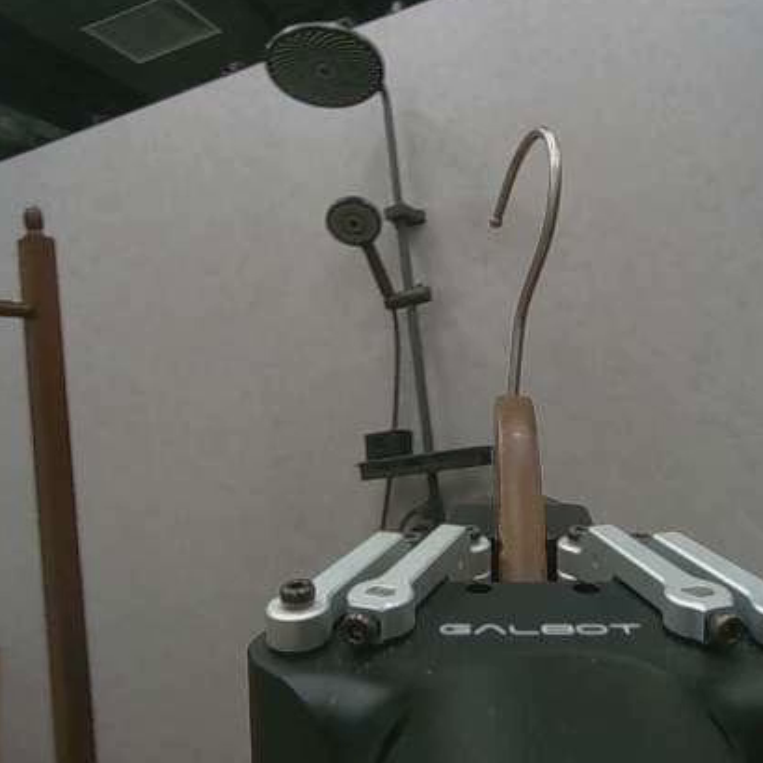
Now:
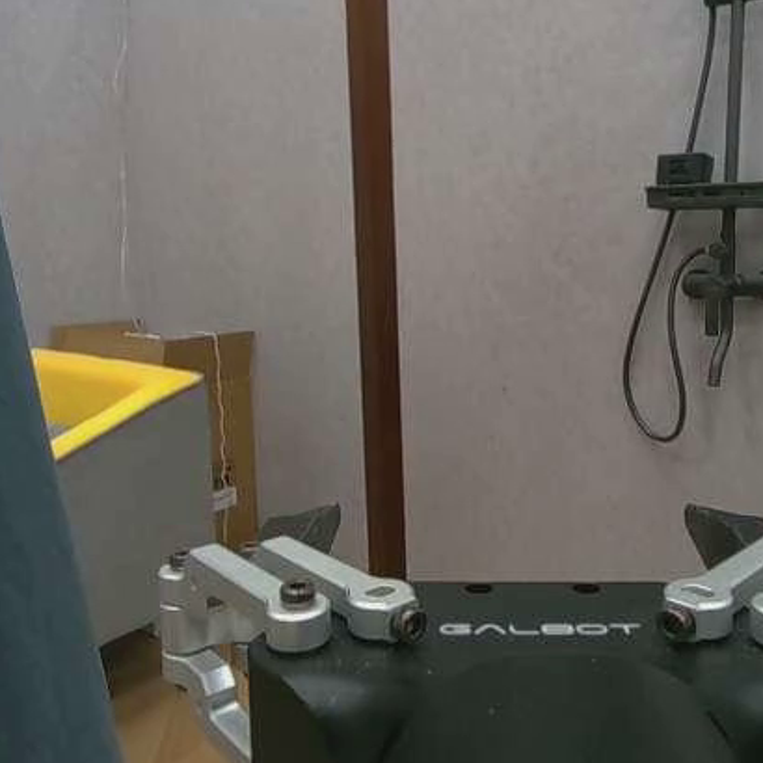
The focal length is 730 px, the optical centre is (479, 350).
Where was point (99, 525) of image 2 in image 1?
out of view
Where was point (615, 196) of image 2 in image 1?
[341, 469]
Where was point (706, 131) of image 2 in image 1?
[404, 408]
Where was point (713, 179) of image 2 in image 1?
[414, 449]
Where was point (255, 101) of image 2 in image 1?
[1, 406]
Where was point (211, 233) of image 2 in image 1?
out of view
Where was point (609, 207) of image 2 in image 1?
[338, 479]
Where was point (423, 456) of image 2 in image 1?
[189, 756]
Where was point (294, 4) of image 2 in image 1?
hidden
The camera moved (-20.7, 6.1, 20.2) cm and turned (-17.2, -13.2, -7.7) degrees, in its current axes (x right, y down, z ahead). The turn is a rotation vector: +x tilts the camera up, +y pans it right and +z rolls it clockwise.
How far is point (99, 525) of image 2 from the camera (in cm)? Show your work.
Match in image 1: out of view, so can't triangulate
Estimated depth ≈ 147.5 cm
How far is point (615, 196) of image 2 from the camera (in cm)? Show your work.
Match in image 1: (341, 469)
Lens distortion: small
With the camera's turn undone = (341, 469) rotated by (17.2, 13.2, 7.7) degrees = (512, 240)
Disparity in x = 512 - 615 = -103 px
Pixels from centre = 512 - 479 = 33 px
Depth = (focal length * move right - pixels from centre * move ahead) / disparity = (730 * (-20.7) - 33 * 20.2) / (-103) = (-15111 - 666.6) / (-103) = -15777.6 / (-103) = 153.2 cm
